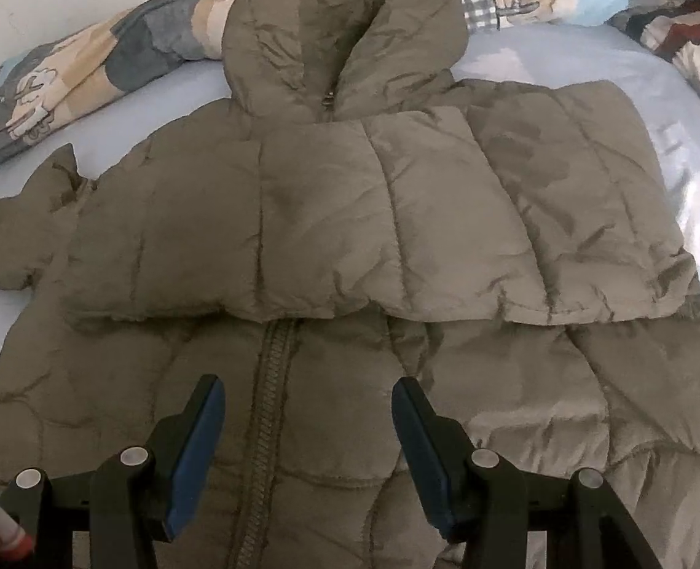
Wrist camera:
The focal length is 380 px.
(1) What's the distance from my viewpoint to point (88, 46)? [cm] Return JSON.
Solution: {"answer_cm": 49.9}
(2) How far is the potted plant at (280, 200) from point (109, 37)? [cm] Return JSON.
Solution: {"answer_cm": null}
(3) Could you estimate how far the zipper at (268, 414) is from the camera? [cm] Return JSON.
Solution: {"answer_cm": 16.4}
(4) Depth reading at point (142, 125)? [cm] Return JSON.
Solution: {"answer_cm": 43.1}
(5) Are the camera and the olive puffer jacket at (375, 242) more than 30 cm apart? Return JSON.
Solution: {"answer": false}
